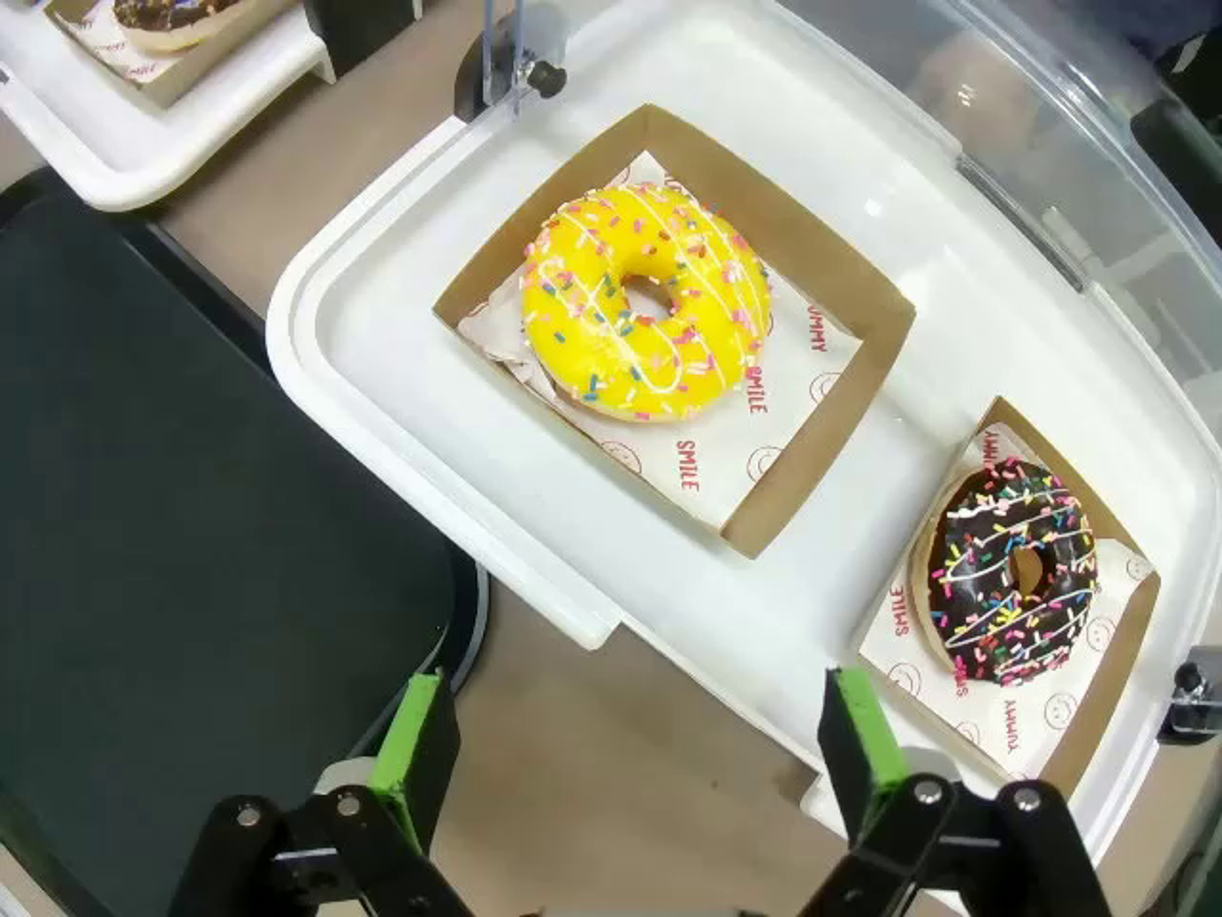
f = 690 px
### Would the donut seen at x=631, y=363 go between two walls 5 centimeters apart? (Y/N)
N.

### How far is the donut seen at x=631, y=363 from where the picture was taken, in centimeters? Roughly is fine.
23 centimeters.

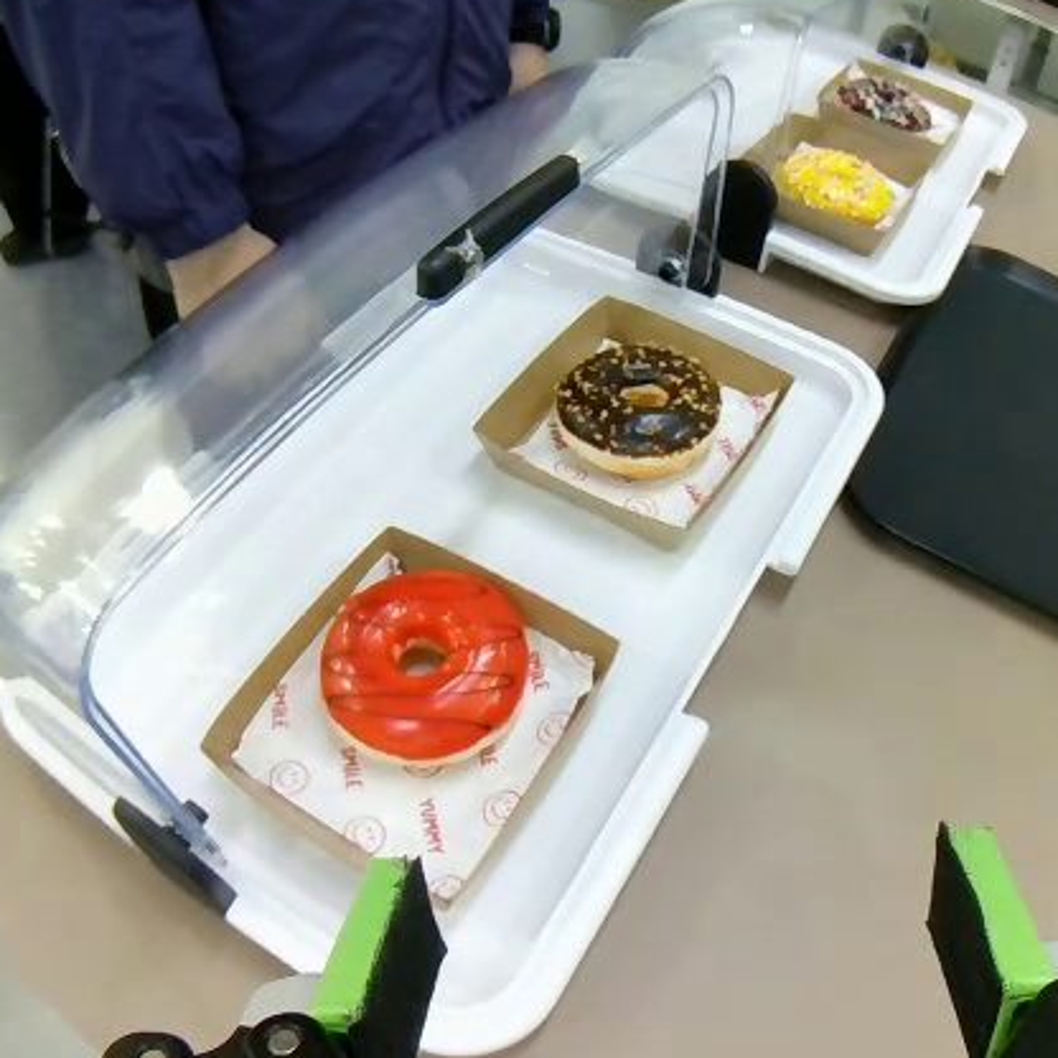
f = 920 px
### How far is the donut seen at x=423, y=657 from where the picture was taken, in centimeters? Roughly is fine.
40 centimeters.

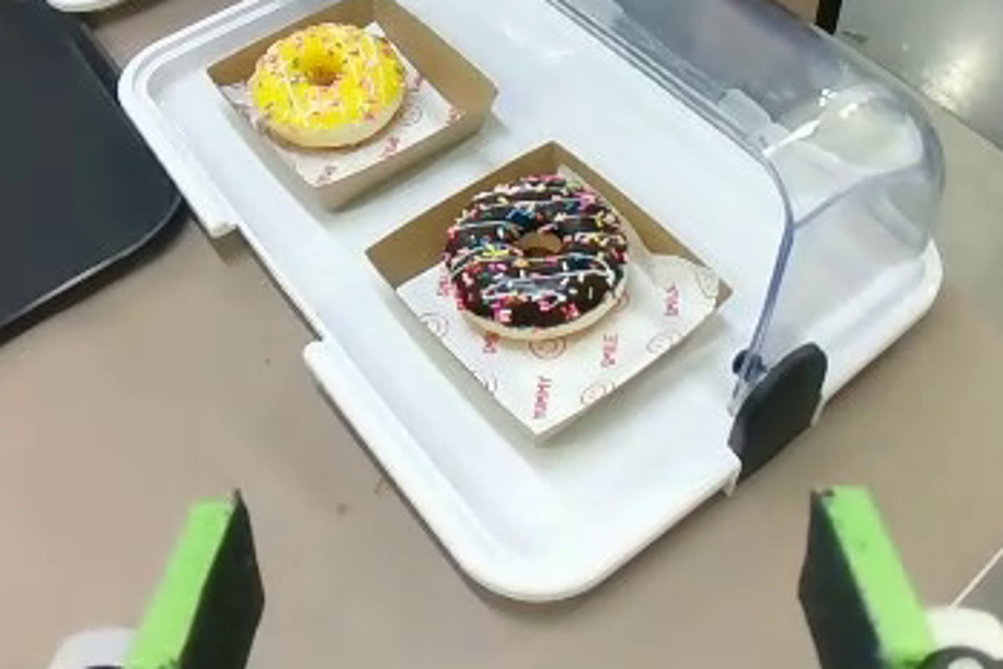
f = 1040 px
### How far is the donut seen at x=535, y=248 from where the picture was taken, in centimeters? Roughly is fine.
52 centimeters.

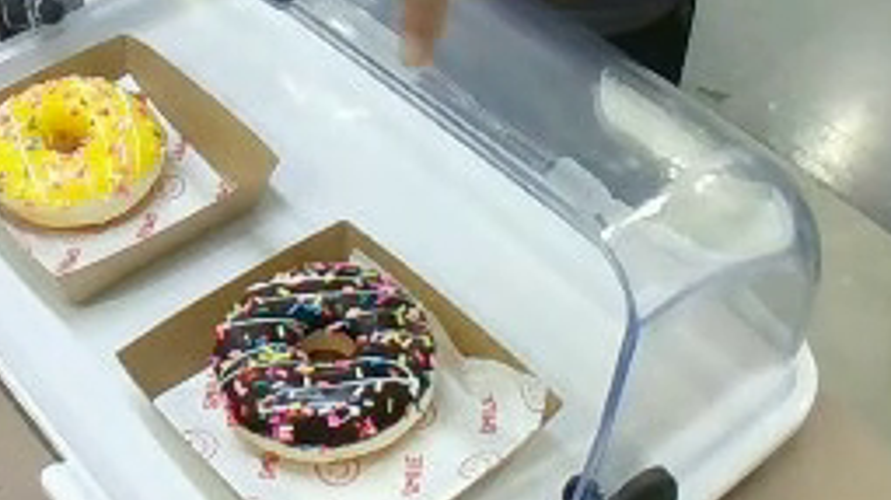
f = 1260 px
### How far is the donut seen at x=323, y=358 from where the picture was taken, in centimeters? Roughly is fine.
52 centimeters.

